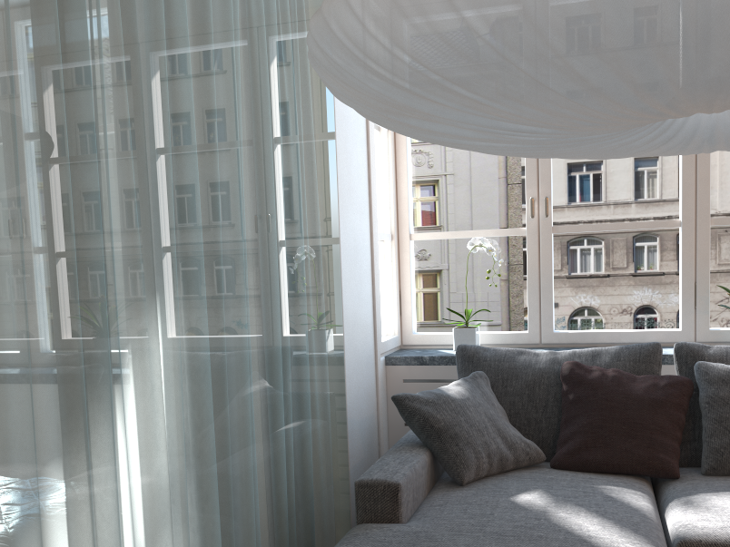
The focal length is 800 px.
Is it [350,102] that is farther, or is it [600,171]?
[600,171]

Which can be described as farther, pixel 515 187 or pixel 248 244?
pixel 515 187

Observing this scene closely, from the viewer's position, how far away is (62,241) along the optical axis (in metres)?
1.50

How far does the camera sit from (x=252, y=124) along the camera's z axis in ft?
7.81

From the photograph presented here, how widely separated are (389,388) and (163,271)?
2.07 metres

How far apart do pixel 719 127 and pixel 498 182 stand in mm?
59814

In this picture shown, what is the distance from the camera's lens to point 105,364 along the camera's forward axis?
1.60 metres

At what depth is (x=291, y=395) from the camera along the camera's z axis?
8.46 ft

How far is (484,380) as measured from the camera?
3.22 metres

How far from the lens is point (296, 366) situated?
8.65 ft

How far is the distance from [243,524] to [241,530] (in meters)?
0.02

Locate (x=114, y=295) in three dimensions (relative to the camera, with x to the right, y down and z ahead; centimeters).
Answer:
(-52, 4, 165)

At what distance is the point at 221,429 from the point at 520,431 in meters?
1.48

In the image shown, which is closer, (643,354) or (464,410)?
(464,410)

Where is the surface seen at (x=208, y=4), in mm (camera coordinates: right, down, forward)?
(-404, -691, 2138)

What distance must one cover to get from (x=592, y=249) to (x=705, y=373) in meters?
57.1

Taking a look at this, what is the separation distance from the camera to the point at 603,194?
57758 mm

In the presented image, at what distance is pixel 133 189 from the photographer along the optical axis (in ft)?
5.72

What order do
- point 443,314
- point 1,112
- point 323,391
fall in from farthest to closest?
point 443,314
point 323,391
point 1,112

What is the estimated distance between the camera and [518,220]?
5967 cm

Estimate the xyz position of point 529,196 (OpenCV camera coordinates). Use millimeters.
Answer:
(781, -362, 3876)

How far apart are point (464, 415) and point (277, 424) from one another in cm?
82

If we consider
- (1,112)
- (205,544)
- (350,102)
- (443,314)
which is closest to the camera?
(1,112)
